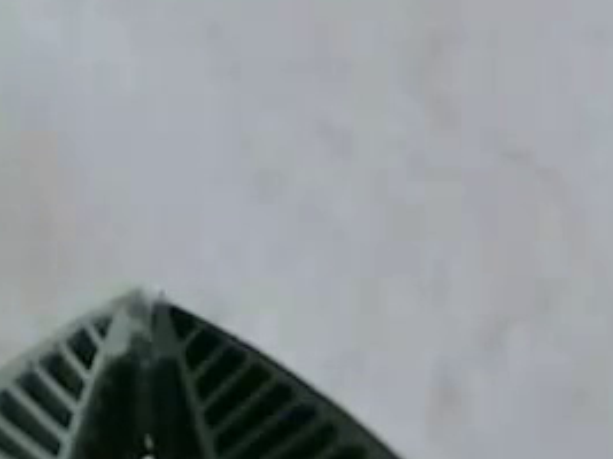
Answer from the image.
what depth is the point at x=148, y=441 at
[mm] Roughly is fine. approx. 122 millimetres
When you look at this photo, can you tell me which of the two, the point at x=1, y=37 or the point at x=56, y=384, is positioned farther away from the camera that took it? the point at x=1, y=37
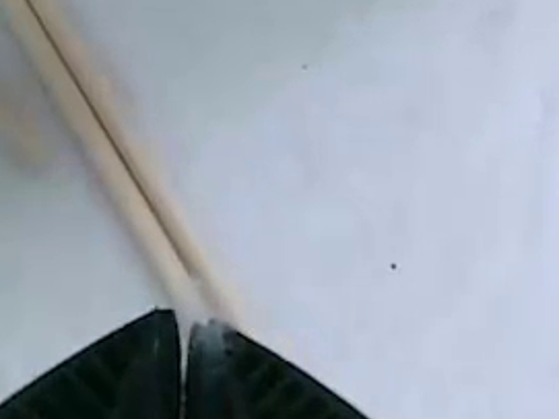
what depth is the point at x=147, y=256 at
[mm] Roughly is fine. approx. 186 millimetres
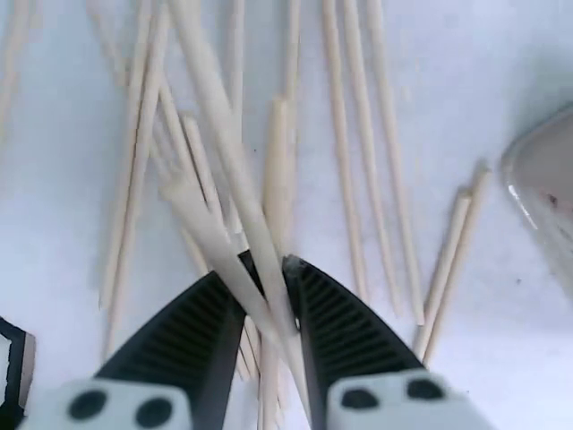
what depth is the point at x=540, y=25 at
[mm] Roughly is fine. approx. 168 millimetres
